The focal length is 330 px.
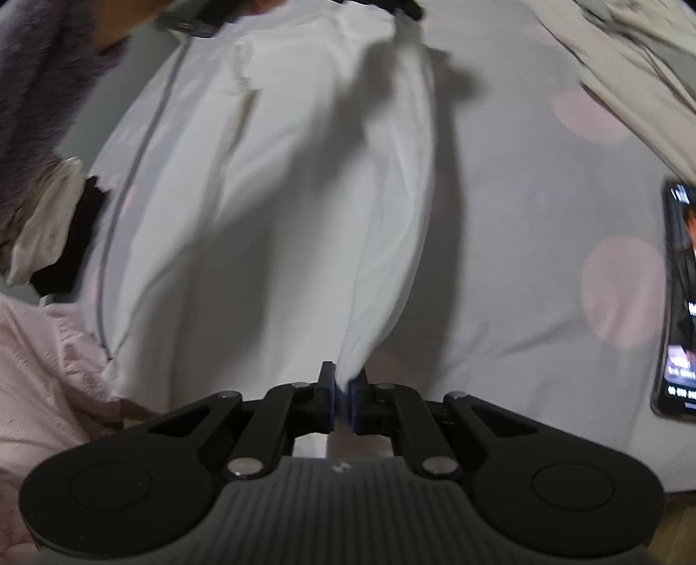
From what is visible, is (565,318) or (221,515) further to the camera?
(565,318)

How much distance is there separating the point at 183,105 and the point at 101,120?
5.130ft

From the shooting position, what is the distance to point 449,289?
0.209 metres

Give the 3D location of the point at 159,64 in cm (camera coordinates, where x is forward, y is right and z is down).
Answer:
(170.4, -133.6, -157.4)

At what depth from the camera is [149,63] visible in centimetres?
162.9

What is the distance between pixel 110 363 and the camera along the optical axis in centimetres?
31.4

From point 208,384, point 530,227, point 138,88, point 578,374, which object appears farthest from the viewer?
point 138,88

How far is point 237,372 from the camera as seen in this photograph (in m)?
0.249

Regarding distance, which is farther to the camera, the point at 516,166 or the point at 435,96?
the point at 435,96

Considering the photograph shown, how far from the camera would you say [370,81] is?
1.039 feet

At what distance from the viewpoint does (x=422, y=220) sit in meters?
0.164

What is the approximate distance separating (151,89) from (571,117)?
1.208 metres

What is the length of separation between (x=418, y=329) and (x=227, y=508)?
17.7 cm

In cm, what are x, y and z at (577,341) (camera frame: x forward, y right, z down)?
(16.4, 13.9, 3.4)

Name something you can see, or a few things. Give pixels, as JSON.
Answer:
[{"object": "phone", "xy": [683, 298]}]

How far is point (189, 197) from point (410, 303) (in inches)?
11.52

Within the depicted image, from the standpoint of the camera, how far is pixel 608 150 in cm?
18.8

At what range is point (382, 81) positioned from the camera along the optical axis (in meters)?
0.300
